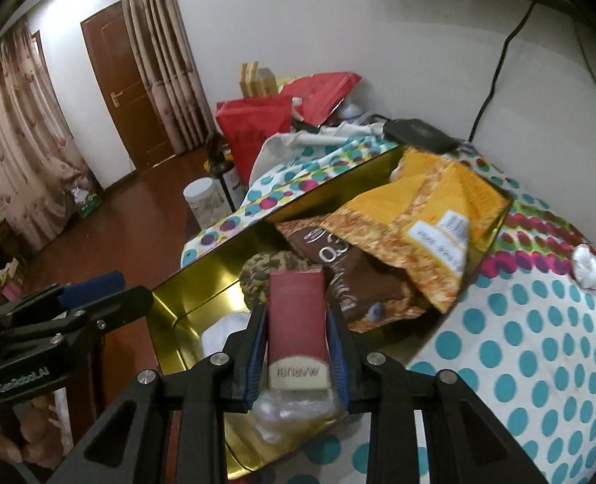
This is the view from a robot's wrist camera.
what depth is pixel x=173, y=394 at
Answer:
Roughly 60mm.
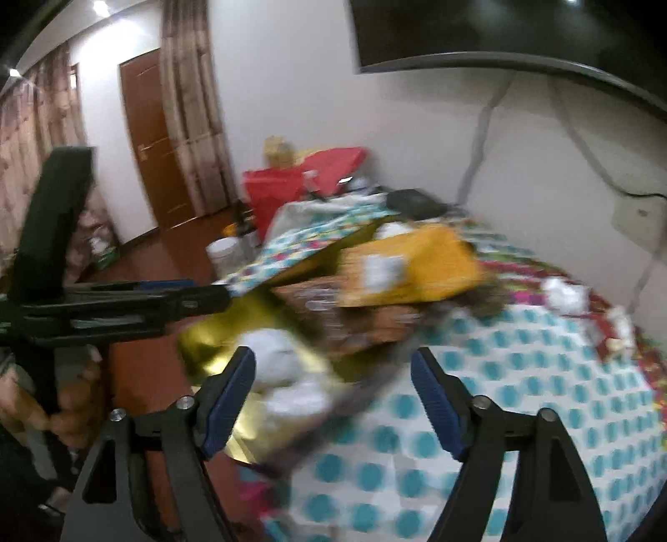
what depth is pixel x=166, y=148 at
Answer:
Roughly 1913mm.
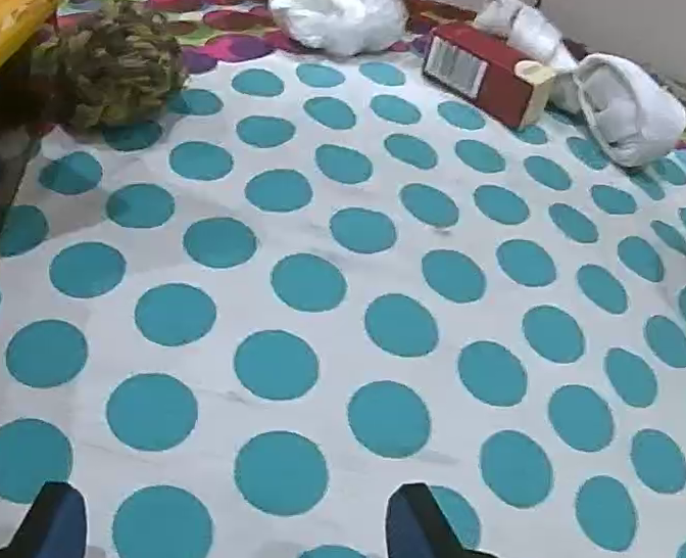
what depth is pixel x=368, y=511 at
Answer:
Roughly 152mm.
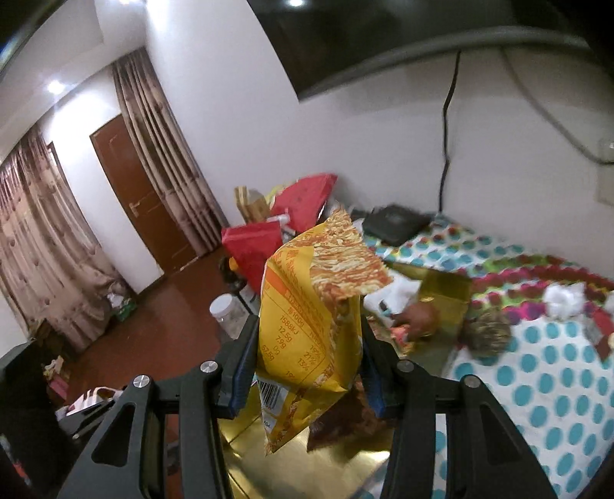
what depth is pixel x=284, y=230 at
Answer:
Roughly 526mm.
